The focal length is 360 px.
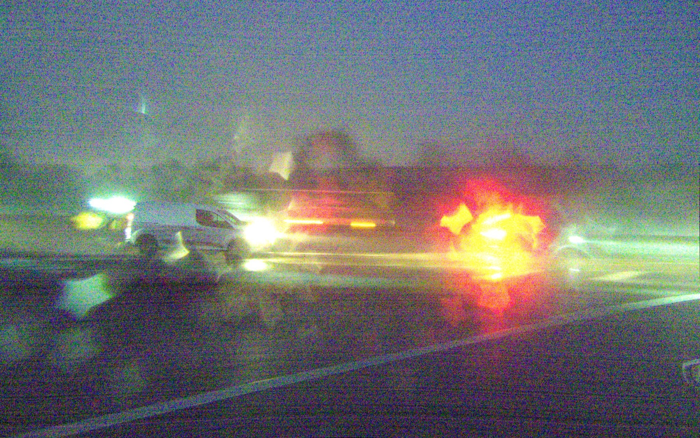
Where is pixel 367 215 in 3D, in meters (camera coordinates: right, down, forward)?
(1.47, -0.56, 36.38)

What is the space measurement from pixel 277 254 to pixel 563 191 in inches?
2345

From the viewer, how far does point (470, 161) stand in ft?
208

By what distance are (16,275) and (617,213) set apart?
6780 centimetres

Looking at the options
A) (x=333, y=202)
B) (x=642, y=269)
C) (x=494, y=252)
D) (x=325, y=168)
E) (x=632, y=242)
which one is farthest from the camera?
(x=325, y=168)

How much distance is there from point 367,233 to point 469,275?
15486 mm

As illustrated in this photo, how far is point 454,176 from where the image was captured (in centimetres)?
6441

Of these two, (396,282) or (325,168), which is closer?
(396,282)

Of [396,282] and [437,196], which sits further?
[437,196]

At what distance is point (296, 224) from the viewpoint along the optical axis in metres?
24.0

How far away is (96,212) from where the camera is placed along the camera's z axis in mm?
12132

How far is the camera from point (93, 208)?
1214 centimetres

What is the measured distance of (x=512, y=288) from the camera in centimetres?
738

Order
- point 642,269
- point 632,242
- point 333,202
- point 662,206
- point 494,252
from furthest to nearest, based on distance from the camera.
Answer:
1. point 662,206
2. point 333,202
3. point 632,242
4. point 494,252
5. point 642,269

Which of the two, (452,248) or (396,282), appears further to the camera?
(452,248)

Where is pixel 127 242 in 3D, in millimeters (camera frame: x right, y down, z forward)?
(-7619, 660, 12112)

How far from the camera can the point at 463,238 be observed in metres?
17.4

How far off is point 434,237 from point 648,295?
57.7 feet

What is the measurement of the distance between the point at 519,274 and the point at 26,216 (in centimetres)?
2893

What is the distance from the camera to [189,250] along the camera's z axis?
1223 cm

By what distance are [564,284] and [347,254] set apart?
294 inches

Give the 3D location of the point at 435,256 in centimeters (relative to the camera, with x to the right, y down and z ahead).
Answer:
(315, 129, 1373)

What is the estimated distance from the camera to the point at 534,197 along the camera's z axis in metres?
56.1
